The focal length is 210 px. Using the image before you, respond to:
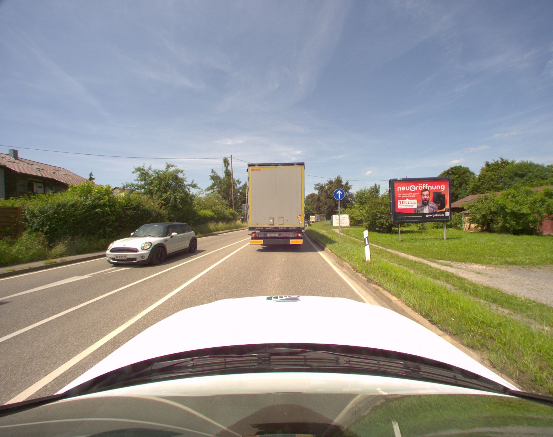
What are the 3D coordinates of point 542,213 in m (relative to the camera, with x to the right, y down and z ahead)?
(20.09, -0.27, 15.83)

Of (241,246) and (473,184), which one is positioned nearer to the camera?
(241,246)

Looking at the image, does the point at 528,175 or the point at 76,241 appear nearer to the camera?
the point at 76,241

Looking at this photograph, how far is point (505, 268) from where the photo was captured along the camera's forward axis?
727cm

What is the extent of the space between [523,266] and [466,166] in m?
57.7

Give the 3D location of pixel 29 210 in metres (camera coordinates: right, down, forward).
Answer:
(-10.00, -0.28, 8.26)

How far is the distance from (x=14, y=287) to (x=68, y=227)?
5.23 m

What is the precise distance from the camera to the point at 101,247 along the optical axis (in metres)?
9.92

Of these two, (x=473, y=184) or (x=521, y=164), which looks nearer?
(x=521, y=164)

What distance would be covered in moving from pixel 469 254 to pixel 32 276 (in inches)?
610

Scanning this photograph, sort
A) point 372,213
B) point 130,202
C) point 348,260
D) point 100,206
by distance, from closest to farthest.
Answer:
point 348,260, point 100,206, point 130,202, point 372,213

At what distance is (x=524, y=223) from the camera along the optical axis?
1390 cm

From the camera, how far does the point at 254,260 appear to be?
7705mm

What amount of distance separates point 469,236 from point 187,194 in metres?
22.4

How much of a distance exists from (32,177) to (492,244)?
40615 mm

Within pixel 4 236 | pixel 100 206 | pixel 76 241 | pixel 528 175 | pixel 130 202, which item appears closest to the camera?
pixel 4 236

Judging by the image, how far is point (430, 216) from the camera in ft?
43.5

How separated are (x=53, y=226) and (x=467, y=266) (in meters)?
16.4

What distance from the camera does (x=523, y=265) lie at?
7.47 m

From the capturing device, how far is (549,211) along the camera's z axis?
1332 centimetres

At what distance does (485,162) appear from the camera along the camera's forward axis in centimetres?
4086

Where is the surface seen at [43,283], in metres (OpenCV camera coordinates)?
(-5.89, 1.61, 5.14)

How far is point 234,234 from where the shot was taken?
812 inches
